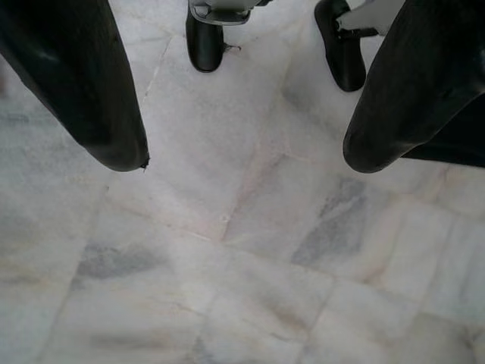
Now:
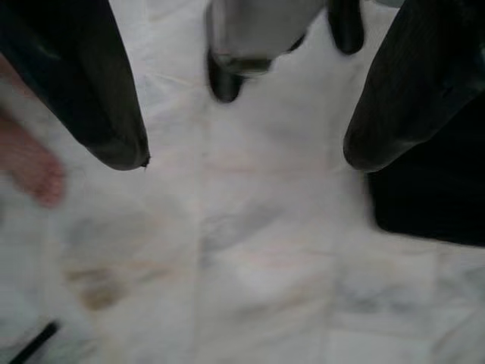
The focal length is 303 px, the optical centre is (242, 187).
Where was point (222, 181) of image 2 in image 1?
[117, 218]
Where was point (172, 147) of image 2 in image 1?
[78, 171]
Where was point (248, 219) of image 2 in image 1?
[131, 259]
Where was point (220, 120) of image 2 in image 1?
hidden
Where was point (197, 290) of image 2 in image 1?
[61, 307]
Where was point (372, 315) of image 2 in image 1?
out of view
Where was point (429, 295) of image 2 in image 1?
out of view
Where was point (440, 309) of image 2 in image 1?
out of view
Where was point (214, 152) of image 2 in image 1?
[117, 189]
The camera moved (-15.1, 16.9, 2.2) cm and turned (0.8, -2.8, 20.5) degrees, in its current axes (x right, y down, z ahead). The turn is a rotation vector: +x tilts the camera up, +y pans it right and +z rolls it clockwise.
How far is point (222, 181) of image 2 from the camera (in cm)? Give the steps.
Same point in image 1: (117, 218)
Lens distortion: small
Without the rotation = (117, 218) rotated by (-0.8, 2.8, -20.5) degrees = (152, 260)
Disparity in y = 260 − 181 = 79 px
Pixels from centre = 260 − 187 = 73 px
Depth = (focal length × move down − pixels from centre × move ahead) / disparity = (303 × 16.9 − 73 × 2.2) / 79 = (5120.7 − 160.6) / 79 = 4960.1 / 79 = 62.8 cm
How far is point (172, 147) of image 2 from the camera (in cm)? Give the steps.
Same point in image 1: (78, 171)
Lens distortion: small
Without the rotation = (78, 171) rotated by (-0.8, 2.8, -20.5) degrees = (102, 230)
Disparity in y = 230 − 147 = 83 px
Pixels from centre = 230 − 187 = 43 px
Depth = (focal length × move down − pixels from centre × move ahead) / disparity = (303 × 16.9 − 43 × 2.2) / 83 = (5120.7 − 94.6) / 83 = 5026.1 / 83 = 60.6 cm
